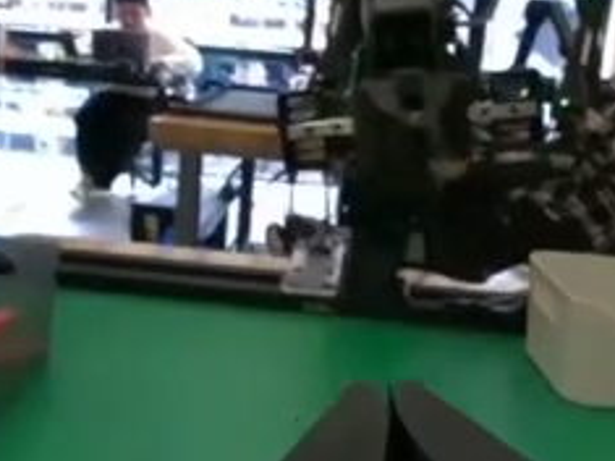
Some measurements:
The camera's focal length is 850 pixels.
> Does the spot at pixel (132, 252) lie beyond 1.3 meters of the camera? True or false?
false
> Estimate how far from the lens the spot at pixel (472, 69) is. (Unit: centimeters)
60.7 centimeters
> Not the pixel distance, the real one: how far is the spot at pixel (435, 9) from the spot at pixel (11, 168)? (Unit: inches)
145.4 inches
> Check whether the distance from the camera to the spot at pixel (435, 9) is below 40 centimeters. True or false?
false
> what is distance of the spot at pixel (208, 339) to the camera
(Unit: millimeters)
680 millimeters
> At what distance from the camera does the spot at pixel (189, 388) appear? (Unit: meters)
0.587 meters
